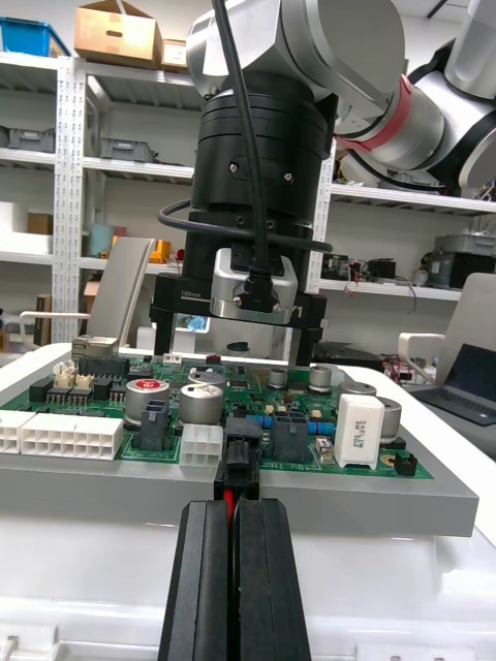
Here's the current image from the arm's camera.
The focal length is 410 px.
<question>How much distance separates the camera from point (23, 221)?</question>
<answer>245 centimeters</answer>
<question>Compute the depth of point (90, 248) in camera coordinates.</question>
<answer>251 centimeters</answer>
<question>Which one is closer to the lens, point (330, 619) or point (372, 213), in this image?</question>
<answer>point (330, 619)</answer>
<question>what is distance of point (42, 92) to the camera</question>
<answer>241 centimeters</answer>
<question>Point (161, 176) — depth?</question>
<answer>234 centimeters</answer>
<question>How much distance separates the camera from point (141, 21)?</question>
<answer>201 centimeters</answer>
